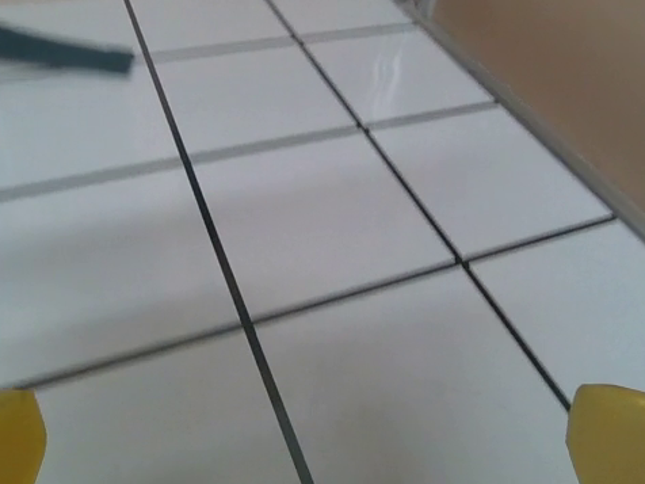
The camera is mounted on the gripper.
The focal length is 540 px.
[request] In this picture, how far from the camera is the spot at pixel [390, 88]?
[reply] about 32.9 cm
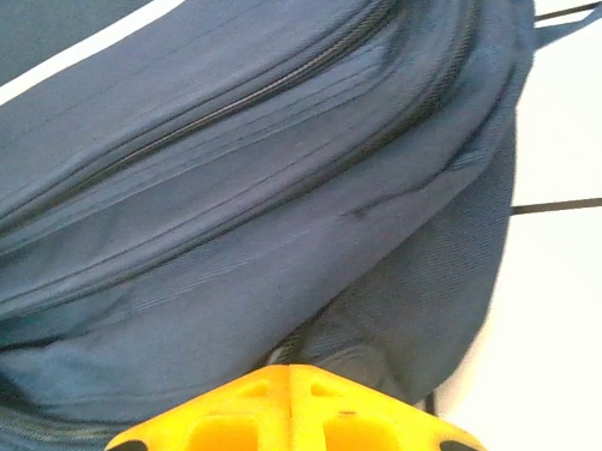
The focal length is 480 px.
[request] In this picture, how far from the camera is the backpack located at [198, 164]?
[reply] about 14.1 cm
